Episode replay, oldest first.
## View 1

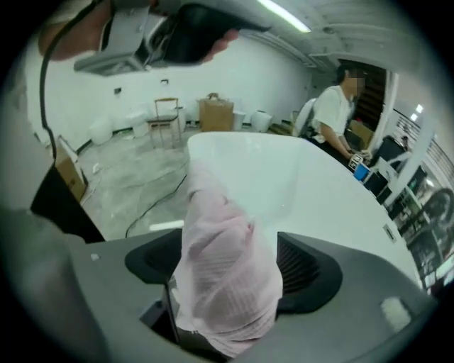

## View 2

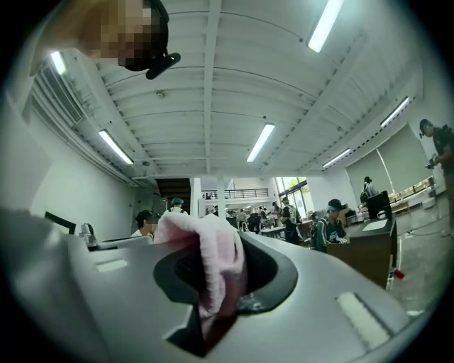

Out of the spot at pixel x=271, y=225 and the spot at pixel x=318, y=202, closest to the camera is the spot at pixel x=271, y=225.
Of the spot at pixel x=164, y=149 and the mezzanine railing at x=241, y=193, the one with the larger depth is the mezzanine railing at x=241, y=193.
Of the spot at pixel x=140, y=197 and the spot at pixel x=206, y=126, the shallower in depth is the spot at pixel x=206, y=126.
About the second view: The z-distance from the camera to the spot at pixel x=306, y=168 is 351.0 cm.
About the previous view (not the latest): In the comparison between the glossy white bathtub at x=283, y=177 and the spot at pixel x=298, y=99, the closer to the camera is the glossy white bathtub at x=283, y=177.
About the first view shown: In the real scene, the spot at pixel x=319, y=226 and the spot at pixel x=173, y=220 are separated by 90.0 cm, point to point.
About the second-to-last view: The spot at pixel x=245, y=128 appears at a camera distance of 255.9 cm.
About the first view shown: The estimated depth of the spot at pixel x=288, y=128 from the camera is 282.3 cm.
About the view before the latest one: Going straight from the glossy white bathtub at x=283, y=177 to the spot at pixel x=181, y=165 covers 98.7 cm.
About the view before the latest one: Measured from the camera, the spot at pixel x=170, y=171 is 100.0 cm away.
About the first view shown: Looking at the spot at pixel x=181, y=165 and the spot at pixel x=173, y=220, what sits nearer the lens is the spot at pixel x=173, y=220.
